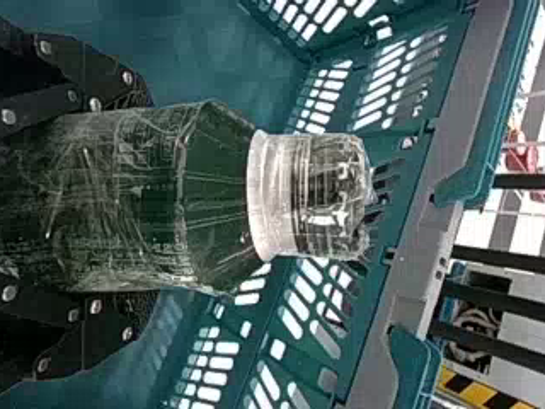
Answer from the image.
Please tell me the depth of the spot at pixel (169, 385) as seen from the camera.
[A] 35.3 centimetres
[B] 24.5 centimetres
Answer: [A] 35.3 centimetres
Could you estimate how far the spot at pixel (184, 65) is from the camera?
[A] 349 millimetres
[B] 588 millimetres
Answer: [A] 349 millimetres
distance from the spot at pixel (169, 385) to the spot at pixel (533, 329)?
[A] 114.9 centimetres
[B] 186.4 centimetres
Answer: [B] 186.4 centimetres
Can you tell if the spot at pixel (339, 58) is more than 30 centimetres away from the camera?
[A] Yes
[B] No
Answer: [A] Yes
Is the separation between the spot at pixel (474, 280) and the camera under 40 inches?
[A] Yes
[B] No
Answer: [B] No
